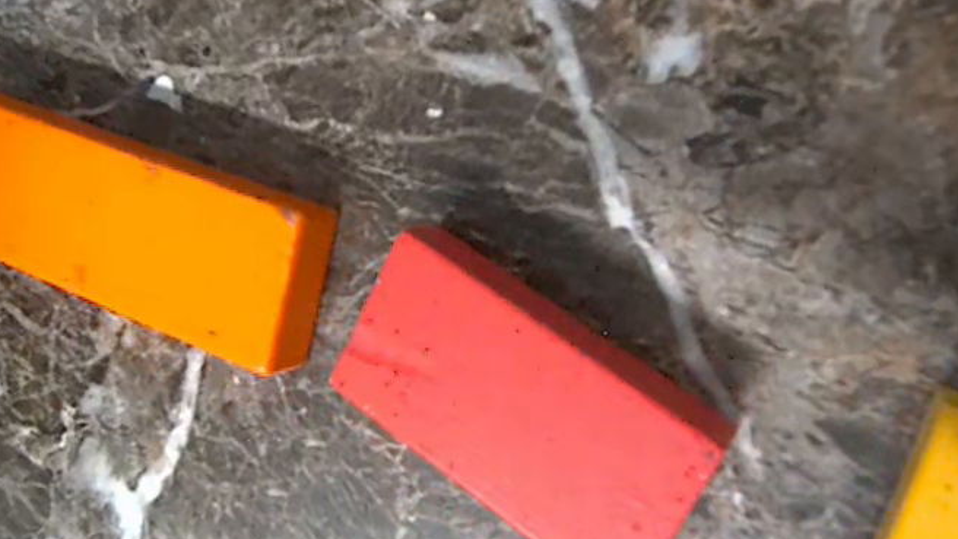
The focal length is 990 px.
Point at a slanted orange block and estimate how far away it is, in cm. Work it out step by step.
Pixel: (149, 232)
Edges: (100, 303), (154, 149)
Size in pixels = sqrt((154 - 100)^2 + (303 - 149)^2) = 163 px
Actual size ≈ 3.0 cm
Distance from the camera = focal length * actual size / size in pixels = 990 * 3.0 / 163 = 18.2 cm
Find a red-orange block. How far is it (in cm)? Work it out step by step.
Pixel: (529, 409)
Edges: (366, 305), (682, 521)
Size in pixels = sqrt((682 - 366)^2 + (521 - 305)^2) = 383 px
Actual size ≈ 5.9 cm
Distance from the camera = focal length * actual size / size in pixels = 990 * 5.9 / 383 = 15.3 cm
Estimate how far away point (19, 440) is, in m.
0.22
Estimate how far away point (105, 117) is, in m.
0.20
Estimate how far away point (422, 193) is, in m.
0.18
